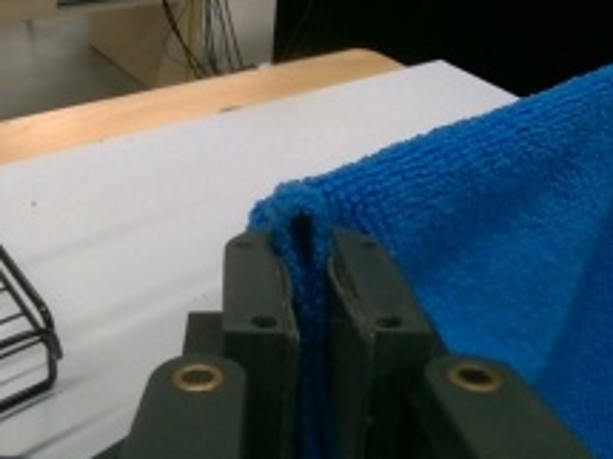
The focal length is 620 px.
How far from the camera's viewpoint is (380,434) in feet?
0.251

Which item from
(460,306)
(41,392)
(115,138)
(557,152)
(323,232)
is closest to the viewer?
(323,232)

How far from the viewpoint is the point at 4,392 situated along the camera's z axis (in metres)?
0.258

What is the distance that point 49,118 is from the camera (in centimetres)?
49.0

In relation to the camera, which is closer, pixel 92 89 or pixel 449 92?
pixel 449 92

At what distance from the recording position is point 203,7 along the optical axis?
5.351 feet

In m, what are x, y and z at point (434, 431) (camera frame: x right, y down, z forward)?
(0.013, 0.022, 0.067)

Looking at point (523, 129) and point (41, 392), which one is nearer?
point (523, 129)

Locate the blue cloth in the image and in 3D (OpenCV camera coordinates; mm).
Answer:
[520, 246], at (46, 4, 142)

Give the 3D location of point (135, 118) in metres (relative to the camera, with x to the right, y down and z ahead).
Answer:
(-0.145, -0.094, 0.512)

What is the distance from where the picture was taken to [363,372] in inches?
2.97

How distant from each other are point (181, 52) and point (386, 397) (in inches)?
68.47

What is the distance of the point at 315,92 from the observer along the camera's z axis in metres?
0.574

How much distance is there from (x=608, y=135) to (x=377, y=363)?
119 mm

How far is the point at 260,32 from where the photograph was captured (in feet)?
6.007

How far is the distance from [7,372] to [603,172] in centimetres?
24.6

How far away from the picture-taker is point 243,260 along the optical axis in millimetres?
92

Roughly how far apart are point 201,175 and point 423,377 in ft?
1.217
